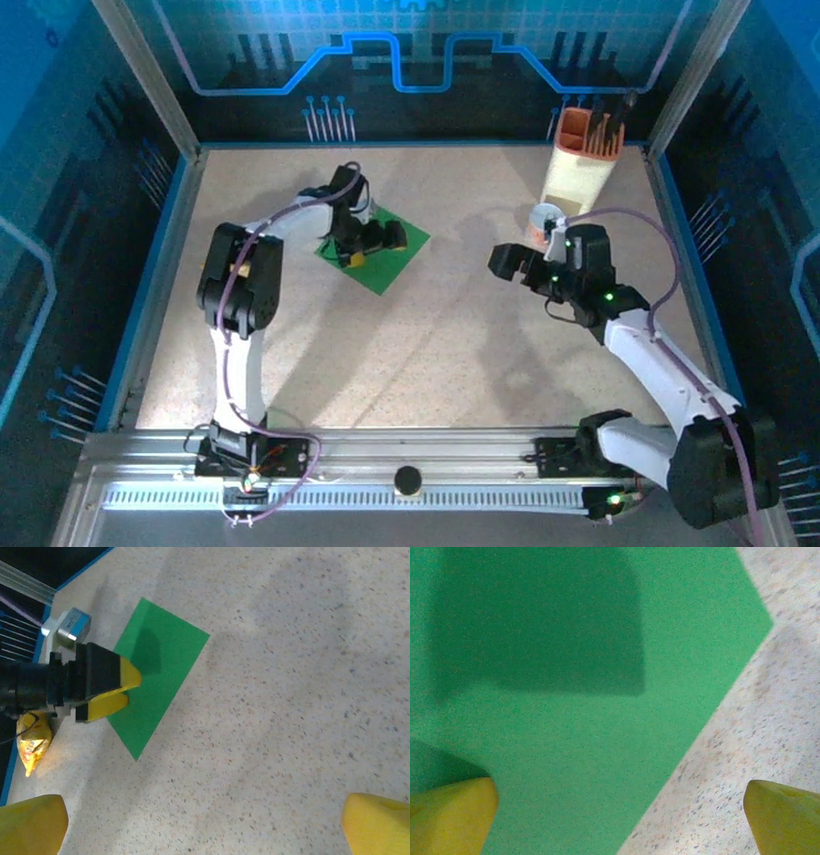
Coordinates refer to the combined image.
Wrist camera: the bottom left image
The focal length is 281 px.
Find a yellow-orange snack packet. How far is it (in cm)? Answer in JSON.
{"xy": [34, 740], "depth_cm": 49.6}
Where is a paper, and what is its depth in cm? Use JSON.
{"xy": [162, 670], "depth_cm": 37.9}
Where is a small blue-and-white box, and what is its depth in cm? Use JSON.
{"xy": [66, 626], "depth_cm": 33.2}
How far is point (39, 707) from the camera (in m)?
0.309
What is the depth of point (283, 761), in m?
0.243
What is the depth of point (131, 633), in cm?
45.3
